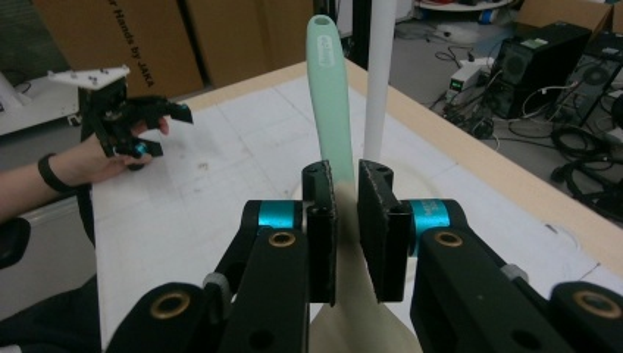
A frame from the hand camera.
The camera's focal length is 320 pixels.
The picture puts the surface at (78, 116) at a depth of 188cm.
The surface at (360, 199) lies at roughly 10cm from the camera.
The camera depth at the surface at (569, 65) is 152cm.
